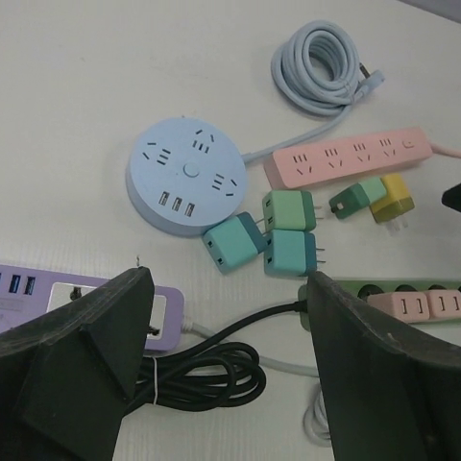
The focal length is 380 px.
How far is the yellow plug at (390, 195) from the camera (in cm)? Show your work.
Physical size ≈ 4.4 cm
Edge pixels: (369, 206), (406, 188)
Size in the image = sqrt((406 - 369)^2 + (206 - 188)^2) = 41 px
Depth = focal length * physical size / size in the image = 380 * 4.4 / 41 = 40.8 cm
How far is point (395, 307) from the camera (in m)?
0.315
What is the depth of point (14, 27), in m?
0.347
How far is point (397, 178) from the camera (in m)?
0.414
